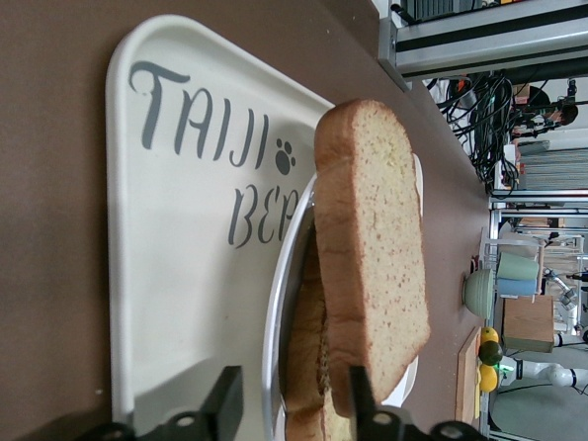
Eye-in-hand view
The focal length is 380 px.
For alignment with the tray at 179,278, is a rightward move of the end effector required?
No

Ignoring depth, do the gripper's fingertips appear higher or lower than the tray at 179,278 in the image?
Lower

